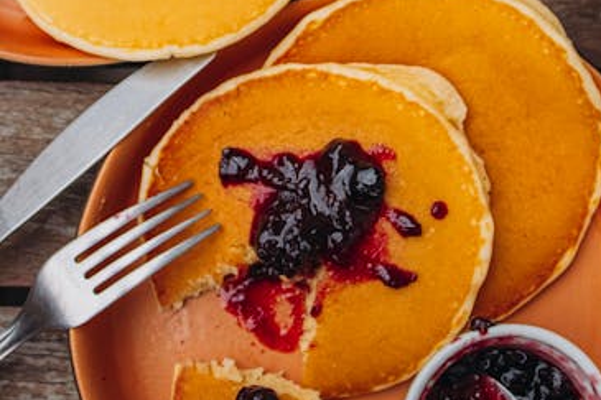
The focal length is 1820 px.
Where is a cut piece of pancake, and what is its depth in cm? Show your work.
Location: (386, 203)
Opposite edges: (211, 91), (451, 334)
Size in the image = √((451 - 211)² + (334 - 91)²) = 342 px
Physical size ≈ 12.8 cm
Distance = focal length · physical size / size in the image = 1820 · 12.8 / 342 = 68.1 cm
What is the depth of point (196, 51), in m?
0.68
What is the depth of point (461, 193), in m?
0.68
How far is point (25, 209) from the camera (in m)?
0.69
